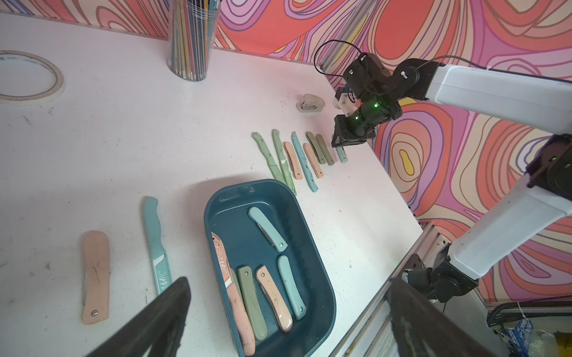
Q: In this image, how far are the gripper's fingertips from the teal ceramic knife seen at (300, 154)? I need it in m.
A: approx. 0.431 metres
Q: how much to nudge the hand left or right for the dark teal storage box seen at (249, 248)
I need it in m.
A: 0.064 metres left
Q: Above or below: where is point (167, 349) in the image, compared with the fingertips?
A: below
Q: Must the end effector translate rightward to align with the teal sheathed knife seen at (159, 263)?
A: no
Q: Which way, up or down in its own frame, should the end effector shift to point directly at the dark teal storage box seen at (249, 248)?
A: down
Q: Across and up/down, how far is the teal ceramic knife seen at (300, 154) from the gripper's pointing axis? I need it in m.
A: 0.036 metres right, then 0.098 metres down
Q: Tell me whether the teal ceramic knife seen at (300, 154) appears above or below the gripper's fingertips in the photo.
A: above
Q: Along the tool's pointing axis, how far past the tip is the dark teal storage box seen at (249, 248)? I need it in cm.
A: approx. 18.9 centimetres
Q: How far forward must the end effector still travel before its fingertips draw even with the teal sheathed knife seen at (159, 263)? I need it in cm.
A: approx. 13.1 centimetres
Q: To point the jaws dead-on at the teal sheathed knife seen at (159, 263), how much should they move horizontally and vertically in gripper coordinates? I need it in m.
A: 0.174 metres left, then 0.137 metres down
